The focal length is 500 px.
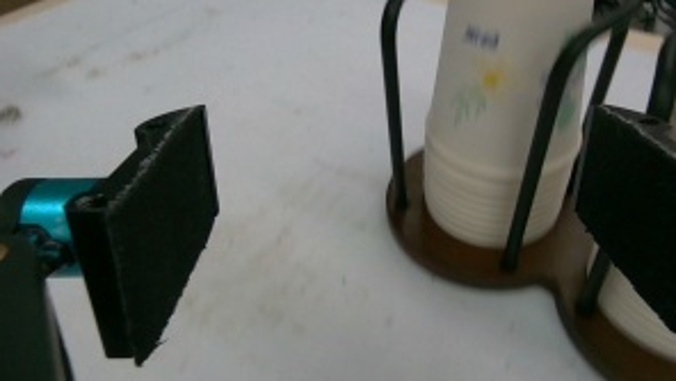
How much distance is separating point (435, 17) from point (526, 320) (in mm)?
315

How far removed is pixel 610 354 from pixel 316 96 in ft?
0.831

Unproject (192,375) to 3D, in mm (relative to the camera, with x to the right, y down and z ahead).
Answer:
(-64, 81, 226)

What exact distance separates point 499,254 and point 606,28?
11.9cm

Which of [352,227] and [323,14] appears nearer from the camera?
[352,227]

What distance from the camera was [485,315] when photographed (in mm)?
231

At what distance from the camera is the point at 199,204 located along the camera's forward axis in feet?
0.332

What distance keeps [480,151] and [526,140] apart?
20mm

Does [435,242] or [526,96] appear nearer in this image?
[526,96]

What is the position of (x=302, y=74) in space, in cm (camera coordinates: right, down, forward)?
(-2.8, -9.5, 39.9)

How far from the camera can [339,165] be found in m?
0.315

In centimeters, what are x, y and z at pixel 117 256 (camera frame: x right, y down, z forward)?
(-3.1, 0.9, 7.2)

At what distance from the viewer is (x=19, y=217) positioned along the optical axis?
79 millimetres

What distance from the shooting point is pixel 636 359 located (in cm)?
19.9

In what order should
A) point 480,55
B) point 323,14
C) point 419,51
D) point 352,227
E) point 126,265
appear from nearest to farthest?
1. point 126,265
2. point 480,55
3. point 352,227
4. point 419,51
5. point 323,14

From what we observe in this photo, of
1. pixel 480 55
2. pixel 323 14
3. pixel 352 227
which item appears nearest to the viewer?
pixel 480 55

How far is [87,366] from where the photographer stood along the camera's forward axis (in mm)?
233

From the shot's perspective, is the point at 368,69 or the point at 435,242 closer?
the point at 435,242

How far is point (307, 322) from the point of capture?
0.238 m

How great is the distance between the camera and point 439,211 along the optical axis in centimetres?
24.9

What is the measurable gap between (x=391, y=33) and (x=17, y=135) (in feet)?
1.024

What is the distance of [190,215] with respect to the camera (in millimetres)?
97

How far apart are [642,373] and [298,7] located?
0.423 m
